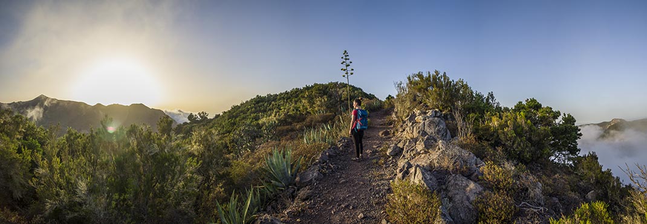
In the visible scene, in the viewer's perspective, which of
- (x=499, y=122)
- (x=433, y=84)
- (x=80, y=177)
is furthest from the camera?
(x=433, y=84)

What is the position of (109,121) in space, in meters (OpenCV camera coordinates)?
(-4.35, 0.18, 5.59)

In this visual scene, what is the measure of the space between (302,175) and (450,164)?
3.38 m

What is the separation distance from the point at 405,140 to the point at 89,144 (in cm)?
775

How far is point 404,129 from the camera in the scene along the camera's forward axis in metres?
10.6

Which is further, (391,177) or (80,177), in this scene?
(391,177)

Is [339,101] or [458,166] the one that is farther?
[339,101]

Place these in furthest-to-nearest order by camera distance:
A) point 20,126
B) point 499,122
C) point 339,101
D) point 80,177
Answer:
1. point 339,101
2. point 499,122
3. point 20,126
4. point 80,177

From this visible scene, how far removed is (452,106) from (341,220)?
8.08 metres

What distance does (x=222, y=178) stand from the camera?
21.4 feet

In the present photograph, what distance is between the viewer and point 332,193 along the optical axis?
5.95 m

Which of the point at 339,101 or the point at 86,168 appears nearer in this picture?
the point at 86,168

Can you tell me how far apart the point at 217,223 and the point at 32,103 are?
122ft

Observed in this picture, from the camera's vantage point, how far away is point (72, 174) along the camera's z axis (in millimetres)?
4398

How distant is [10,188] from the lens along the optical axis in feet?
16.1

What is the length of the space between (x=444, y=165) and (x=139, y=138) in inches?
233

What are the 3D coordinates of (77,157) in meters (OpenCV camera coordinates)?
(-5.08, 0.93, 5.66)

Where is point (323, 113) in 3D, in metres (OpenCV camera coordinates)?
(-0.02, 0.12, 17.53)

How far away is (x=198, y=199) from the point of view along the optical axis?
5.46 m

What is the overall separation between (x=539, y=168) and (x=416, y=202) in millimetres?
6070

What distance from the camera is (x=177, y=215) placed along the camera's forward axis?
4.53 m

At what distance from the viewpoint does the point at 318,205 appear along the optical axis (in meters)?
5.49

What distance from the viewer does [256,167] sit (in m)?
6.90
